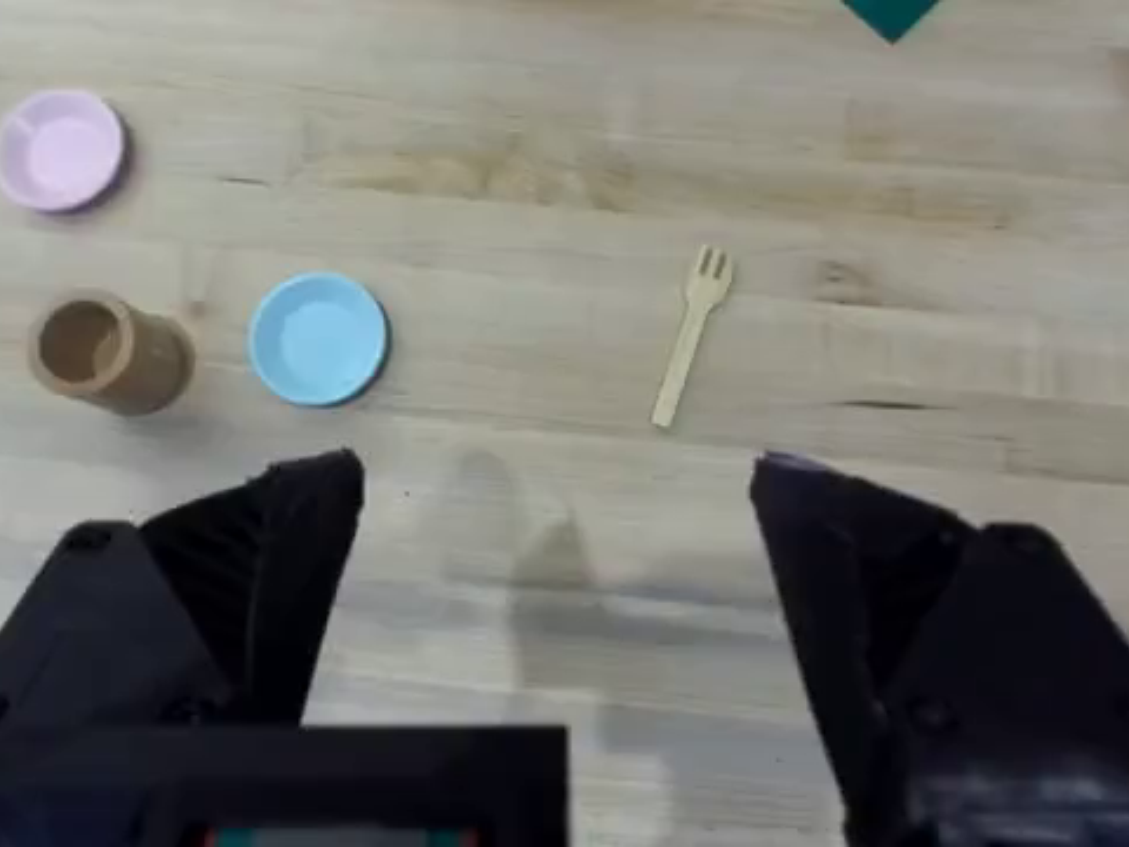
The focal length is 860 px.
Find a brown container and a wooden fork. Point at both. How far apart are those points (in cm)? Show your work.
Brown container: pixel (111, 351), depth ≈ 48.0 cm
Wooden fork: pixel (709, 285), depth ≈ 49.9 cm
Offset across the image ≈ 33.9 cm
Depth offset = 49.9 - 48.0 = 1.9 cm
Straight-line distance = √(offset across the image² + depth offset²) = √(33.9² + 1.9²) = 34.0 cm
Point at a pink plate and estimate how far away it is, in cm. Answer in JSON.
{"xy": [59, 139], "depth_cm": 52.6}
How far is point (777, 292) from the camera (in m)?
0.503
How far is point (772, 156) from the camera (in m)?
0.519
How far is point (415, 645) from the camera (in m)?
0.471
